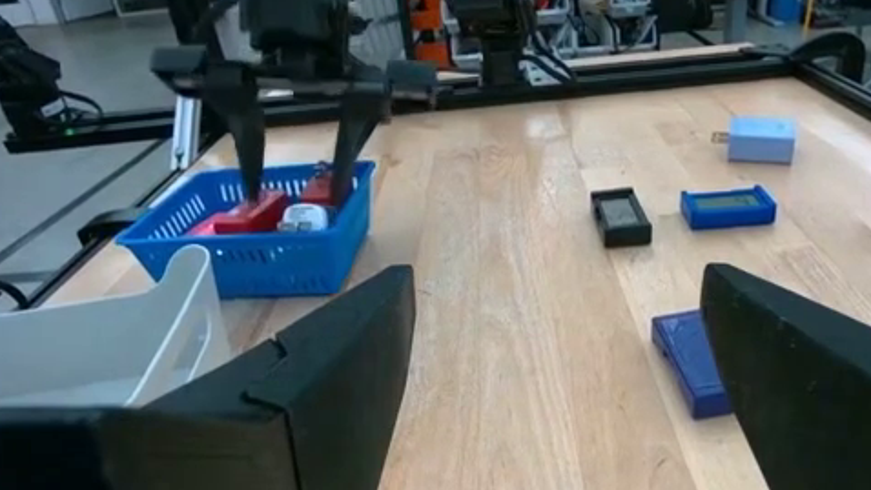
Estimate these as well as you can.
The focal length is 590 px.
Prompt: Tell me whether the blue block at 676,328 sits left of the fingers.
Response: No.

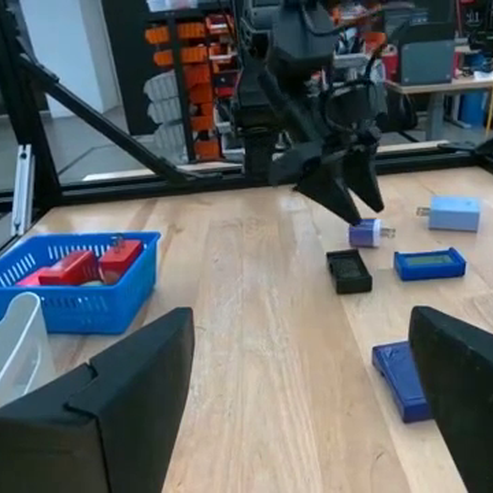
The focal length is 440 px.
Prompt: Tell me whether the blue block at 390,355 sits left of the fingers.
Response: No.

